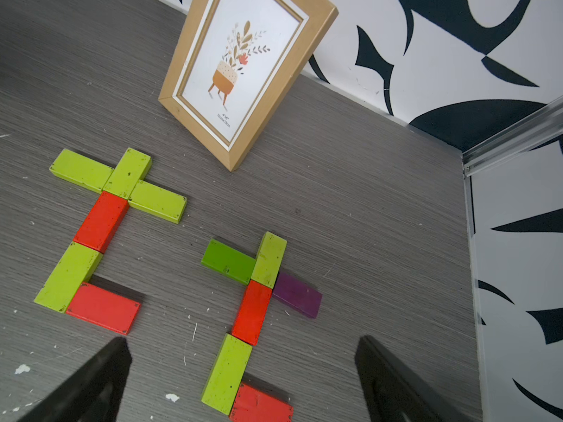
Depth of the surface at (x=97, y=82) from the viewer in cm? No need to be exact. Digits only.
Answer: 30
Report the depth value at the surface at (x=214, y=66). In cm, please. No need to be exact. Digits only.
Answer: 27
is the surface at (x=194, y=141) further away than 80 cm from cam
Answer: no
Quick one: the surface at (x=127, y=401) nearer the lens than the surface at (x=69, y=191)?
Answer: yes
In this picture, how far from the camera is the surface at (x=233, y=53) in cm? No need to be exact. Digits only.
Answer: 26
